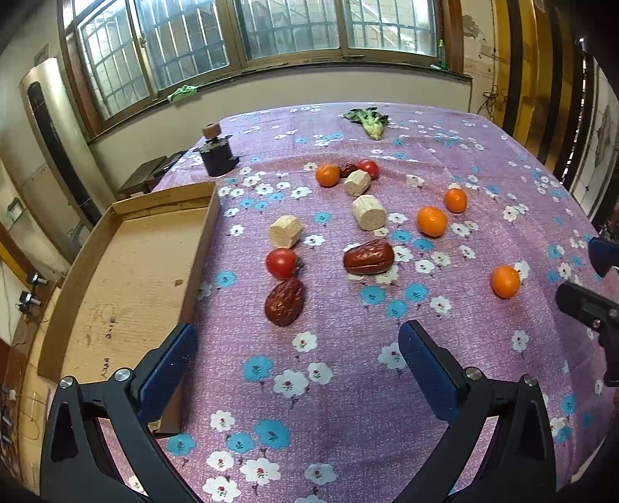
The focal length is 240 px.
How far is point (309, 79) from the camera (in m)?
1.04
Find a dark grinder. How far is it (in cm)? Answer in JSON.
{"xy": [217, 153], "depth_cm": 36.8}
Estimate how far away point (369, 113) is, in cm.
46.7
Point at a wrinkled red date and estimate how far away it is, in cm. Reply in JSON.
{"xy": [284, 296], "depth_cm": 19.1}
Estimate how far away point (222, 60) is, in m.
1.10
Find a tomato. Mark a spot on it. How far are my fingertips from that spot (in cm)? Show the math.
Where the fingertips would meet: pixel (297, 315), depth ≈ 13.1 cm
Tomato: pixel (281, 263), depth ≈ 21.1 cm
Ahead = object depth - fingertip depth = 21.1 - 13.1 = 8.0 cm
Right of the fingertips ≈ -1.4 cm
Down from the fingertips ≈ -2.6 cm
Straight-line distance = sqrt(ahead^2 + right^2 + down^2) = sqrt(8.0^2 + (-1.4)^2 + (-2.6)^2) = 8.5 cm
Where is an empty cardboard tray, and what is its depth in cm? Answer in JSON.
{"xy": [128, 271], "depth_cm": 24.9}
